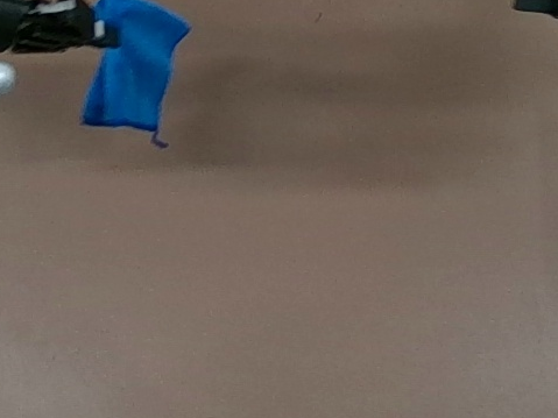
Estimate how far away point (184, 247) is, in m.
1.08
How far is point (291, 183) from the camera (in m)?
1.11
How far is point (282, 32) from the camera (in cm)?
118.9
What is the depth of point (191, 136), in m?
1.12
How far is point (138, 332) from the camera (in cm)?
104.4
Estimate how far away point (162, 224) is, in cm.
109.6
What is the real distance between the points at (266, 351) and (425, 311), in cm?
22.5
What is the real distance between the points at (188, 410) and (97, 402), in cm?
12.2
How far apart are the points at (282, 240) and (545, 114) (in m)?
0.44
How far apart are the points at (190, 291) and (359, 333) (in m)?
0.24
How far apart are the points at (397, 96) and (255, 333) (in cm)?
41.1
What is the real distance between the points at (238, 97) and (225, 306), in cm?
31.0
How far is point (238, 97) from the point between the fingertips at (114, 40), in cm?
36.2
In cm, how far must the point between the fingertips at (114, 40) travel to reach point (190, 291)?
41.2
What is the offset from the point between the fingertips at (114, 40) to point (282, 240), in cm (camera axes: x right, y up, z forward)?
20.1, -25.9, 25.5
